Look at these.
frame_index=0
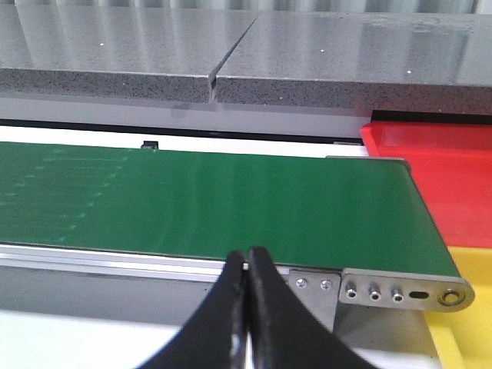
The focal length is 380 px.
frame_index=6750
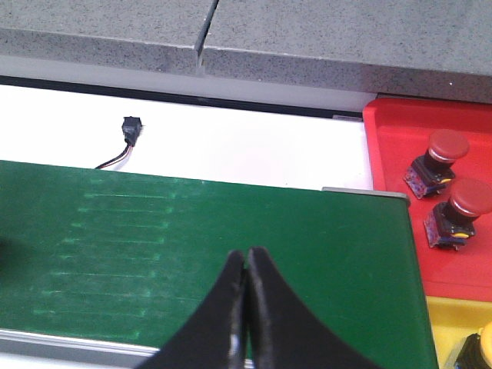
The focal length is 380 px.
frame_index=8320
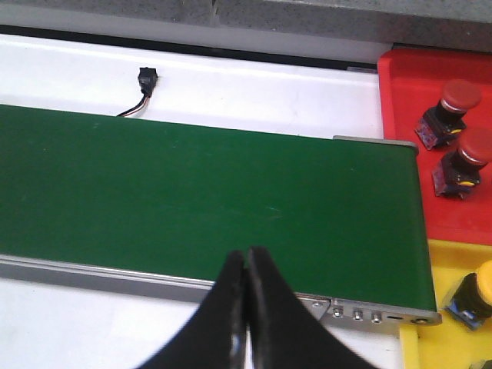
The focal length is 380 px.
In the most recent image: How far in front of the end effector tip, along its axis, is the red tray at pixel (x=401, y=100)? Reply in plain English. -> It's 37.9 centimetres.
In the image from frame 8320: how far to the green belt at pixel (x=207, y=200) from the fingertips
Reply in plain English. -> Something like 20.9 centimetres.
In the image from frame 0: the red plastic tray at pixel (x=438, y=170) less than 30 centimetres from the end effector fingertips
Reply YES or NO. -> NO
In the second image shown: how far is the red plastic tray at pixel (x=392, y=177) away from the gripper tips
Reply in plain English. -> Roughly 36.6 centimetres.
